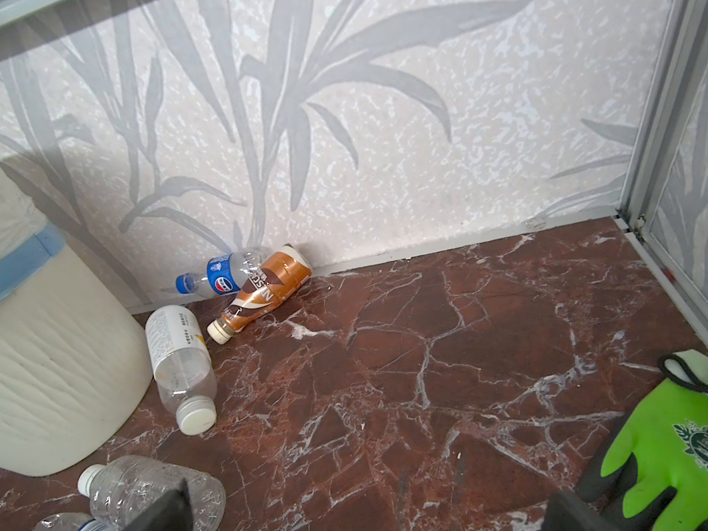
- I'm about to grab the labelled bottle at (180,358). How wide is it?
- 6.6 centimetres
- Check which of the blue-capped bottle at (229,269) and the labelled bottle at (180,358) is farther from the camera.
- the blue-capped bottle
